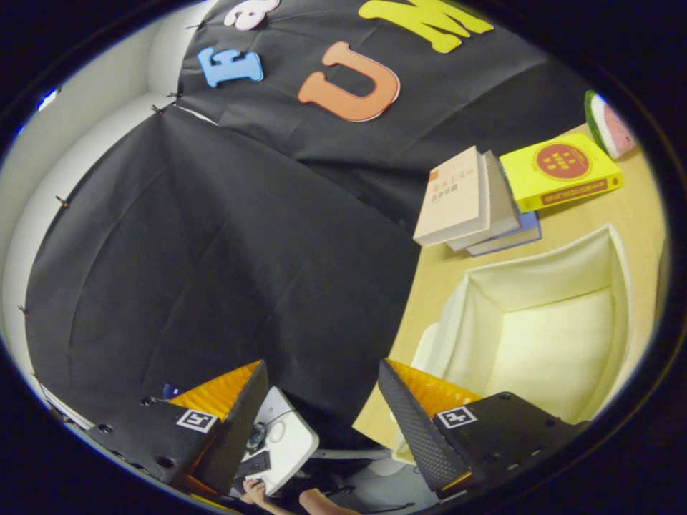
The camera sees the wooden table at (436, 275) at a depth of 511 mm.
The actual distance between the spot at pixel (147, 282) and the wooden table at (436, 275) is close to 916 mm.
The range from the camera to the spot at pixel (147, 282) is 590 mm.
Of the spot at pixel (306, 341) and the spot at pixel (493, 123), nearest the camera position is the spot at pixel (493, 123).
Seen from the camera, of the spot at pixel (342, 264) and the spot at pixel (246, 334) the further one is the spot at pixel (342, 264).
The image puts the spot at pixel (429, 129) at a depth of 605 mm.
